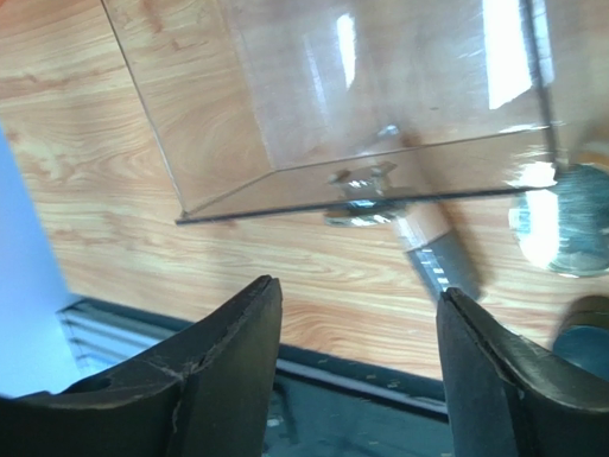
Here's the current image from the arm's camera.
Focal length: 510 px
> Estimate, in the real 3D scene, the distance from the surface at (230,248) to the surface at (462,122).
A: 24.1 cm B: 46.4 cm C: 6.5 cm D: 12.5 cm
A
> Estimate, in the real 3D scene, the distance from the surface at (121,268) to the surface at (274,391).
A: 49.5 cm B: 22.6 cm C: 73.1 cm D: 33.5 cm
B
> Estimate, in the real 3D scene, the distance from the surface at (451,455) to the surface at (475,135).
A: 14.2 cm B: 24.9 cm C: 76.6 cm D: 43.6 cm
B
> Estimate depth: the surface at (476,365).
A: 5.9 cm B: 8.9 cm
B
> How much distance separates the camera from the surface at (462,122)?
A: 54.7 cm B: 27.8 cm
B
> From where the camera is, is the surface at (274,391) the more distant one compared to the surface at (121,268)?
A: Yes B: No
B
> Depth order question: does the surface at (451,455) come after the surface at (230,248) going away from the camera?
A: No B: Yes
A
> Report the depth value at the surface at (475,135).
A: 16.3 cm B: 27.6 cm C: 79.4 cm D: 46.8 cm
B
